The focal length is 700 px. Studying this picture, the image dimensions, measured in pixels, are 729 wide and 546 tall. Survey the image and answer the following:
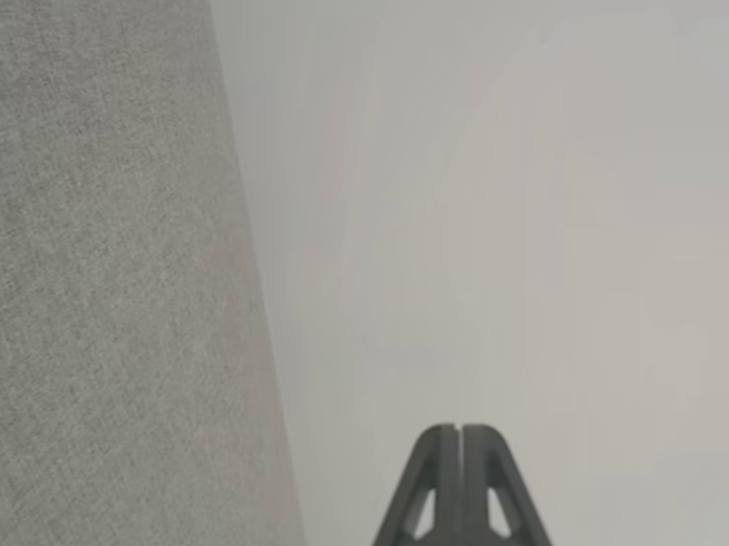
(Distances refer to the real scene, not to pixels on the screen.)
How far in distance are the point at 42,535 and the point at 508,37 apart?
0.474m

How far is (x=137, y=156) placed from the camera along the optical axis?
0.315 metres

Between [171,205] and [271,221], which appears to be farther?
[271,221]

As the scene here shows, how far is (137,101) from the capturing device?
0.319 metres

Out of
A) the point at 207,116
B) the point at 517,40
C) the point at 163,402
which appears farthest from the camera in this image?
the point at 517,40

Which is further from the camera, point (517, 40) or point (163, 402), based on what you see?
point (517, 40)

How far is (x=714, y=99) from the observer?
536 mm

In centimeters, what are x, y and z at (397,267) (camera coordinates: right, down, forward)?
(3.0, -0.5, 61.9)

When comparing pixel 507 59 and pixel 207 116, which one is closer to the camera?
pixel 207 116

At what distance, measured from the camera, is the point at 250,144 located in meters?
0.604

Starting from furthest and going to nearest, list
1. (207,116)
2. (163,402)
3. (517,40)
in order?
(517,40), (207,116), (163,402)

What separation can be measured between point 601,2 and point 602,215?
16.1 centimetres

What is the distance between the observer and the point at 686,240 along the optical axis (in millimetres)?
570

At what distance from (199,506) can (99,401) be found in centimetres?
10.2

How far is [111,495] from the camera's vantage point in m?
0.256

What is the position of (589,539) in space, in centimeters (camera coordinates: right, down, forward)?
(23.3, 27.5, 67.1)

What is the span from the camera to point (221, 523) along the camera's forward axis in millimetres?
362

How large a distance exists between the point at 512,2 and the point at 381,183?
0.558 ft

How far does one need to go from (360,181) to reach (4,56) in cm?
38.8

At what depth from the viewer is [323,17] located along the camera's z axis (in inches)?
22.44

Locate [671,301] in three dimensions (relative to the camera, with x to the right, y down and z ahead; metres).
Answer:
(0.270, 0.022, 0.588)

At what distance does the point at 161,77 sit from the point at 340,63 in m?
0.249

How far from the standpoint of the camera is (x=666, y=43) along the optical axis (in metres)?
0.532
